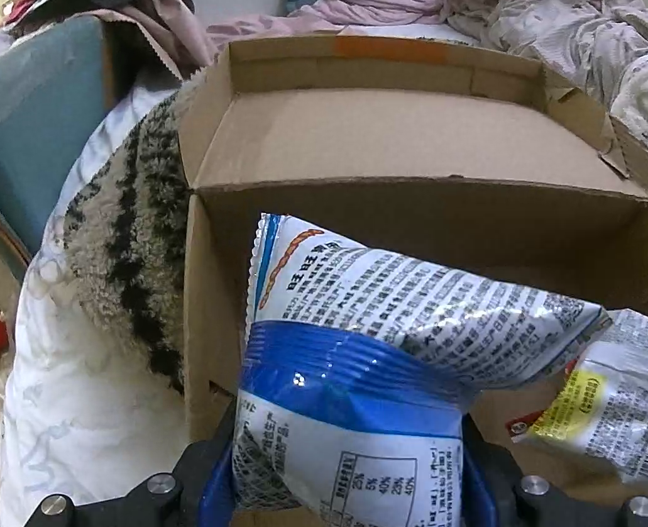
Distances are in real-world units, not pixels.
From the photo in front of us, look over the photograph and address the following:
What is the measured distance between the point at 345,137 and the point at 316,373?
170 mm

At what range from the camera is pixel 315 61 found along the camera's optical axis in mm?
293

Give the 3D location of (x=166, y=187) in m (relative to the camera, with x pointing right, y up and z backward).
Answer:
(-0.104, 0.052, -0.238)

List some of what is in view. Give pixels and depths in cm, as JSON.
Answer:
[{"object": "big cardboard box", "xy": [408, 158], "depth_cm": 19.0}]

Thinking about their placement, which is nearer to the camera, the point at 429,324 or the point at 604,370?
the point at 429,324

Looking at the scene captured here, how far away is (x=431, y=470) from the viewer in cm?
6.5

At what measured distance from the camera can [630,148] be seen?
209 mm

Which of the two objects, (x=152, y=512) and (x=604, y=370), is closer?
(x=152, y=512)

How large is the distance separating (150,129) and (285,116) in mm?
109

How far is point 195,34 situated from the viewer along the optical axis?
2.146ft

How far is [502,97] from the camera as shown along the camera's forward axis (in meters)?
0.316

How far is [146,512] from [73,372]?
26.8 cm

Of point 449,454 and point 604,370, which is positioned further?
point 604,370

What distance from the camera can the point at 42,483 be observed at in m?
0.193

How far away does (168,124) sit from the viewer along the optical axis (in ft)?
0.836

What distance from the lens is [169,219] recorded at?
0.764ft

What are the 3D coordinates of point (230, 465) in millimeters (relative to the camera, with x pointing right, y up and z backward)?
(-22, -46, -79)

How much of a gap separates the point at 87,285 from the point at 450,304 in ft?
0.786
